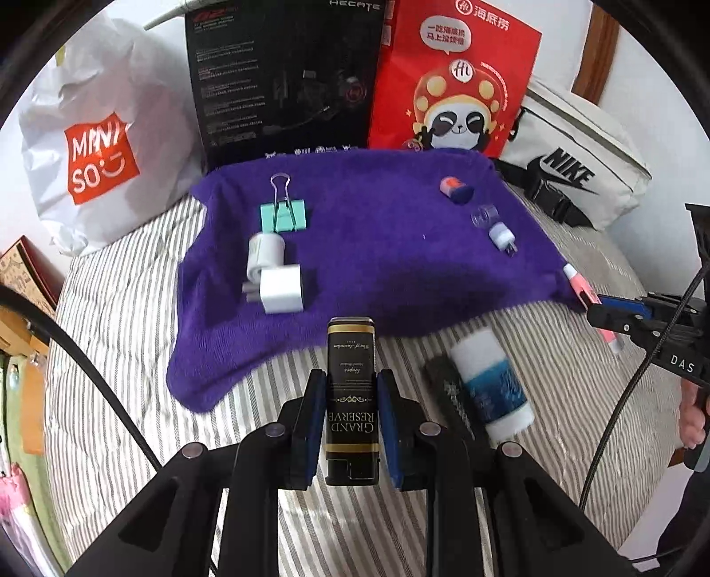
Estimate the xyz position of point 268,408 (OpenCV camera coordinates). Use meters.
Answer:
(-0.054, 0.066, 0.166)

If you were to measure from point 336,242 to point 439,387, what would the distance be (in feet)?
0.49

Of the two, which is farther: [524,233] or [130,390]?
[524,233]

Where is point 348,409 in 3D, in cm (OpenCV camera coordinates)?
(-0.1, 4.4, 11.3)

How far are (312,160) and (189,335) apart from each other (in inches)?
8.76

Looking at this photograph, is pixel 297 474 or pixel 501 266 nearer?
pixel 297 474

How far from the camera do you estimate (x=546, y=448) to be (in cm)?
15.5

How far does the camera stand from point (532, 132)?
0.29 metres

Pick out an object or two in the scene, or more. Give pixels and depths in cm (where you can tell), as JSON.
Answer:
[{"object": "blue-and-white tube", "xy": [493, 382], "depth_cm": 15.4}, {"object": "striped bed", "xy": [111, 333]}, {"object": "black lighter", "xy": [352, 391], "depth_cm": 11.6}, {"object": "purple towel", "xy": [377, 266], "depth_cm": 22.7}, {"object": "green binder clip", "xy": [284, 213], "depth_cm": 23.4}]

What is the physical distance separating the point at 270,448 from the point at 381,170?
0.30 m

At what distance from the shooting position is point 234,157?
0.27 metres

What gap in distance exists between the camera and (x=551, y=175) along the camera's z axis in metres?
0.32

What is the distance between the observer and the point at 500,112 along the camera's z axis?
0.28m

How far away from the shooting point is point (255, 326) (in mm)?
155

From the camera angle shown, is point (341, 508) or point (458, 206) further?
point (458, 206)

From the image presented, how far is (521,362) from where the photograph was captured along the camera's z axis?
7.68 inches

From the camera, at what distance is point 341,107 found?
0.26m

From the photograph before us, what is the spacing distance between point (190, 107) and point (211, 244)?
0.18 m
